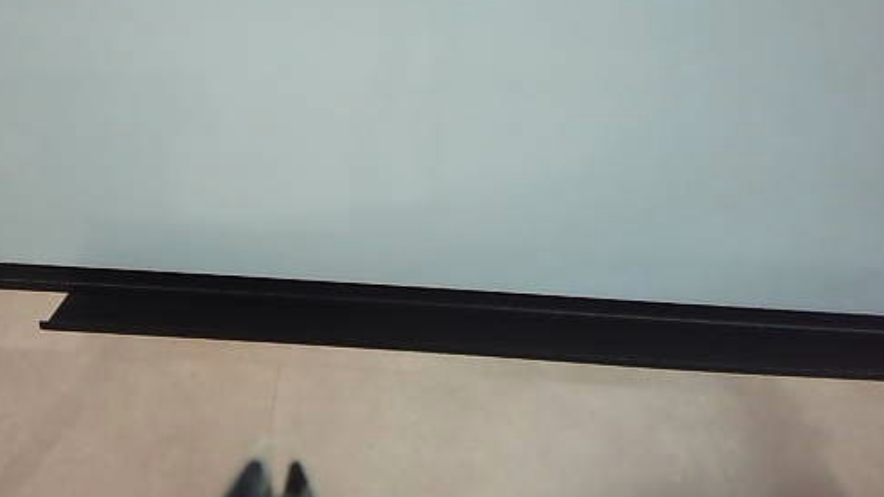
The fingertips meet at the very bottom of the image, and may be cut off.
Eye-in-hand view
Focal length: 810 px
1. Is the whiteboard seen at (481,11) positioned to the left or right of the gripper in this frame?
right
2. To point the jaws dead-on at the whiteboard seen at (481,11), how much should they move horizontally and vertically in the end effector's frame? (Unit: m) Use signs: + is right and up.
(0.061, -0.029)
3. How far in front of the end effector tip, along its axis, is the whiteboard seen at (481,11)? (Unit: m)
0.265
